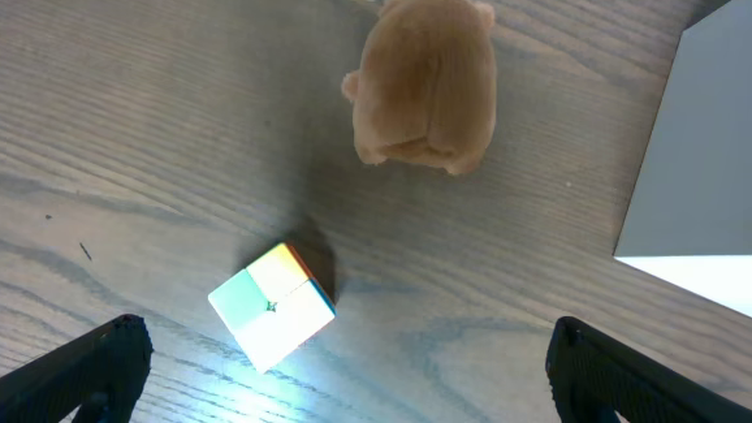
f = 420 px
Can I get the width of the small multicoloured cube seen at [271, 303] (cm)? Return JSON. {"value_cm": 5.0}
How much distance separates the camera from the plush seen at [419, 90] (cm)? Return JSON. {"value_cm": 22.3}
